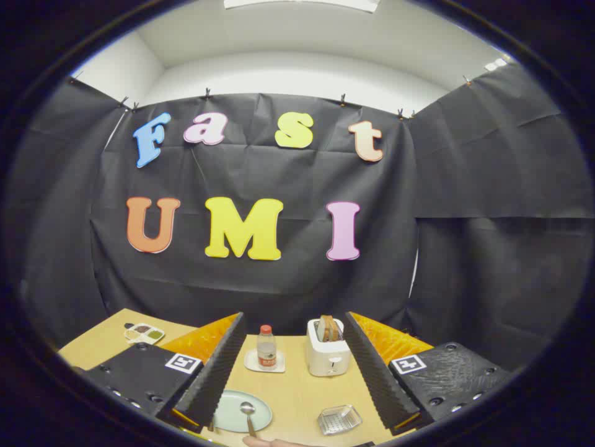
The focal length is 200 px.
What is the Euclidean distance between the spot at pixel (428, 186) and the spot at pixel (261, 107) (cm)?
103.7 cm.
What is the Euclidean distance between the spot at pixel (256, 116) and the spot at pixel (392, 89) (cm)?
118.7 cm.
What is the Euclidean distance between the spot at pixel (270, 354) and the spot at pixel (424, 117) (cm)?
150.3 cm.
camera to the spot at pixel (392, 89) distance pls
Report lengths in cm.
112.7 cm.
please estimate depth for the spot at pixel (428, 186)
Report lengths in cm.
86.8 cm.
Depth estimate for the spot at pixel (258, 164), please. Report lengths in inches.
35.9 in.
